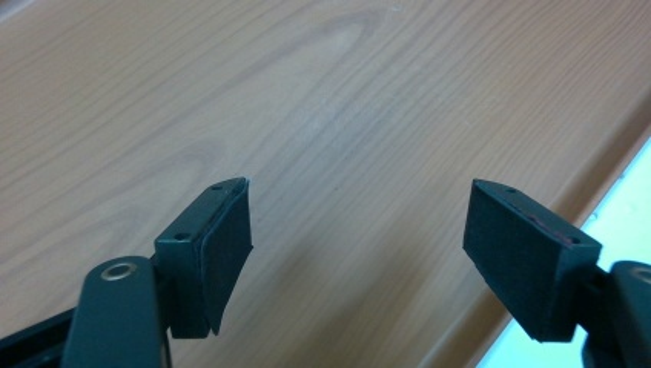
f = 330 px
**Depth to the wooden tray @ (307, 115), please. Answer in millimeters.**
It's 145 millimeters away.

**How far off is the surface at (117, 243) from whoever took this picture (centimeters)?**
Depth: 12.9 centimeters.

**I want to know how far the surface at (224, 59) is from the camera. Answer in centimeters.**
It's 15.5 centimeters away.

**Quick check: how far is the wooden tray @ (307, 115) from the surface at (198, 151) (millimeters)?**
Best guess: 49 millimeters.

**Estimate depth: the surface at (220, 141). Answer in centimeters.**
That's 14.2 centimeters.

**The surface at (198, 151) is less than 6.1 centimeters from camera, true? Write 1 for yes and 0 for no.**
0

